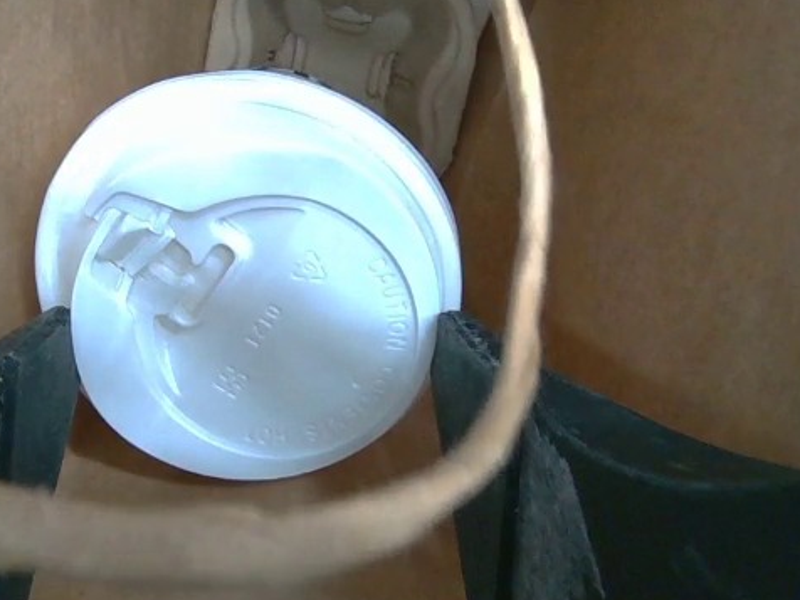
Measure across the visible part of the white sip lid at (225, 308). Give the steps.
Actual span ≈ 8.3 cm
Edges: (159, 457), (324, 87)
Span in the image = √((324 − 159)² + (457 − 87)²) = 405 px
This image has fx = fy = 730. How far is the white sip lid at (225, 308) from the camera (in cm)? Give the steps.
Distance = focal length × actual span ÷ span in the image = 730 × 8.3 ÷ 405 = 15.0 cm
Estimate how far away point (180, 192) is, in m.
0.139
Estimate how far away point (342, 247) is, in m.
0.140
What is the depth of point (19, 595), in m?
0.113
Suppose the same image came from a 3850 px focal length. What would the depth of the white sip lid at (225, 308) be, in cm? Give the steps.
Distance = focal length × actual span ÷ span in the image = 3850 × 8.3 ÷ 405 = 78.9 cm
